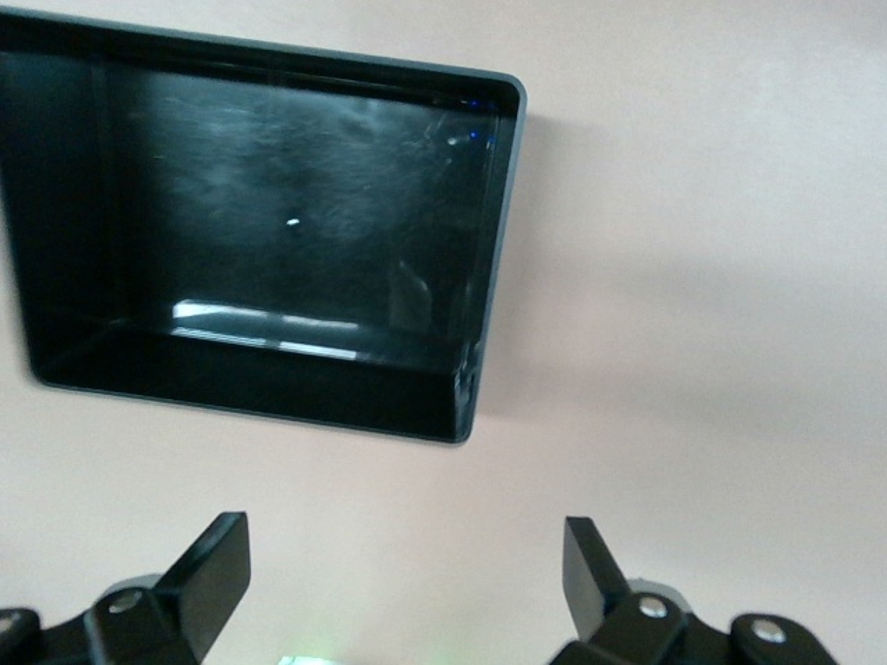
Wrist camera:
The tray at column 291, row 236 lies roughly 32.8 centimetres from the fingertips.
